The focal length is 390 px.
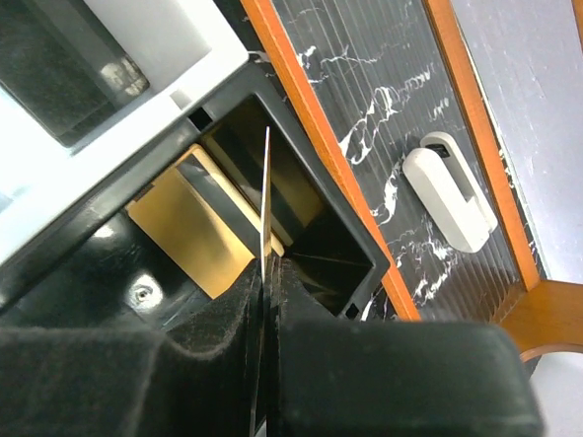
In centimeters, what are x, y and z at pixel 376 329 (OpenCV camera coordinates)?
(0.7, 1.0, 3.4)

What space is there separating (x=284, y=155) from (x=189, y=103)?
0.05m

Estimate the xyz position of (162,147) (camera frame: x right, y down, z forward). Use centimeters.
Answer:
(-4.4, -2.4, 13.2)

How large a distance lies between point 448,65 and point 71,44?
29.1 cm

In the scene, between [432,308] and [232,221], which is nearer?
[232,221]

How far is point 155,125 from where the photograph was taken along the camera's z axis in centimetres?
13.1

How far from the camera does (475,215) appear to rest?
32.2 cm

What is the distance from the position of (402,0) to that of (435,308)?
264 millimetres

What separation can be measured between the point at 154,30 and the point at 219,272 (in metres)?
0.13

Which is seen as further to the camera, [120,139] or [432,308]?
[432,308]

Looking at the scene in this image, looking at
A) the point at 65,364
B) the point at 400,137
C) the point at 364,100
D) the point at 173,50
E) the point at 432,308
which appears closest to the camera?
the point at 65,364

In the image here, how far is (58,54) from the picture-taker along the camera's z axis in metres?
0.18

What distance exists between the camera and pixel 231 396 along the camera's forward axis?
71 millimetres

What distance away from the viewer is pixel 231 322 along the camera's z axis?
83 millimetres

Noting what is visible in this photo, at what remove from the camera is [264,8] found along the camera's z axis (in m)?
0.22

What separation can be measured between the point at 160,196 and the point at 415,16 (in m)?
0.26

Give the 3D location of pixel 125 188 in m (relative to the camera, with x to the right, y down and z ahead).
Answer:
(-0.054, -0.010, 0.125)

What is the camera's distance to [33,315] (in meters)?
0.17

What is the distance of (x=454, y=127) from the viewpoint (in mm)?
354

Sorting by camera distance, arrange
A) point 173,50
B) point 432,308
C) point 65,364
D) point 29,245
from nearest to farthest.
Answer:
point 65,364
point 29,245
point 173,50
point 432,308

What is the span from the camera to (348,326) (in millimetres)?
34
